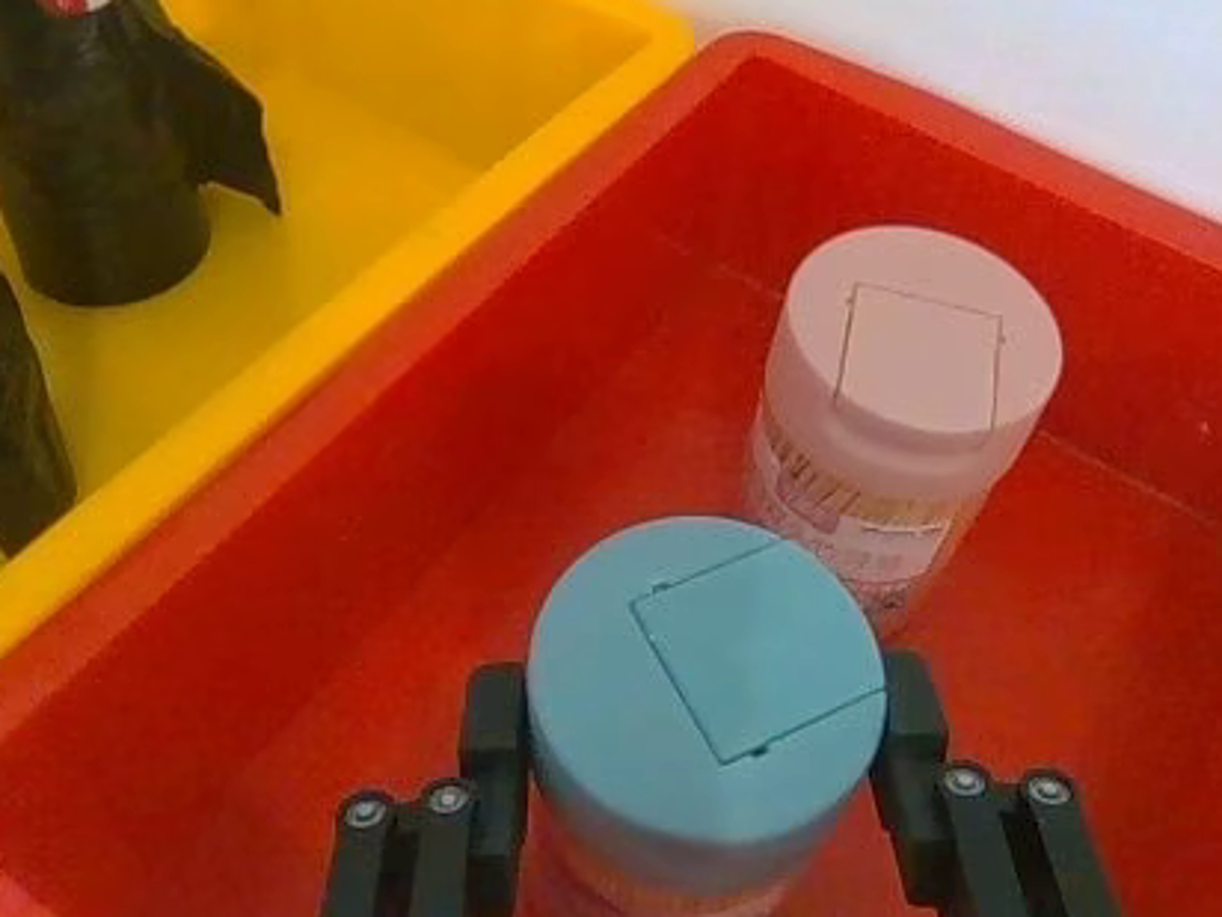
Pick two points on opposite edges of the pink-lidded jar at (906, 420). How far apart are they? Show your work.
Real size ≈ 4.8 cm
Edges: (774, 330), (997, 482)
Size in pixels = √((997 - 774)² + (482 - 330)²) = 270 px
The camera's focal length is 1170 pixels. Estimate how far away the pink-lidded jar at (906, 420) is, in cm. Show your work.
Depth = focal length × real size / size in pixels = 1170 × 4.8 / 270 = 20.8 cm
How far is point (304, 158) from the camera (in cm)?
32.6
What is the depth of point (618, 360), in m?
0.289
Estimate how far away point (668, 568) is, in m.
0.156
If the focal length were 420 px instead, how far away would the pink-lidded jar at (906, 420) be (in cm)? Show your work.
Depth = focal length × real size / size in pixels = 420 × 4.8 / 270 = 7.5 cm
